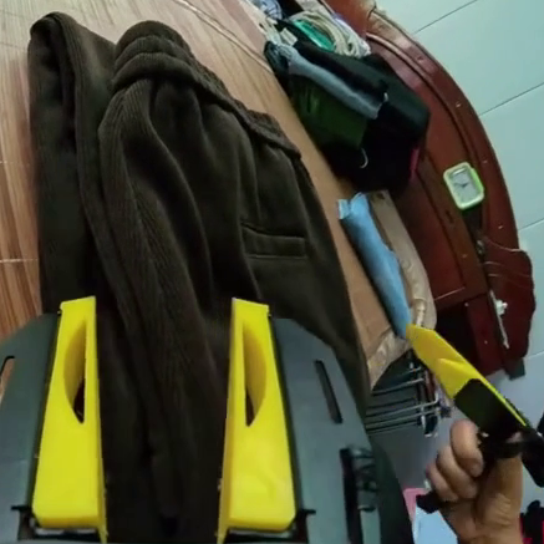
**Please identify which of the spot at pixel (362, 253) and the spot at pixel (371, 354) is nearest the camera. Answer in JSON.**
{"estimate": "spot at pixel (371, 354)"}

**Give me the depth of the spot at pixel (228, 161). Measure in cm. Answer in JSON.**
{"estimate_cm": 21.9}

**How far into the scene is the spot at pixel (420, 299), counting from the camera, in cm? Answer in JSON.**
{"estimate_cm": 132.3}

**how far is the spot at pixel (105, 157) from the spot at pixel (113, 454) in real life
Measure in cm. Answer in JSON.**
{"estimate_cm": 14.1}

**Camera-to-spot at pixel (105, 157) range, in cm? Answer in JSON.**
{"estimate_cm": 15.8}

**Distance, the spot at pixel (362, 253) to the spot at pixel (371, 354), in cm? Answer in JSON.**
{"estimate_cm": 28.0}

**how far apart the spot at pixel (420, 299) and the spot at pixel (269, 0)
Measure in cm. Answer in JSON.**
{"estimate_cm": 166.9}

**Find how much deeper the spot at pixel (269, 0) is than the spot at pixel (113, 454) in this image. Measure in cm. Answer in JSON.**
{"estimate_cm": 154.1}

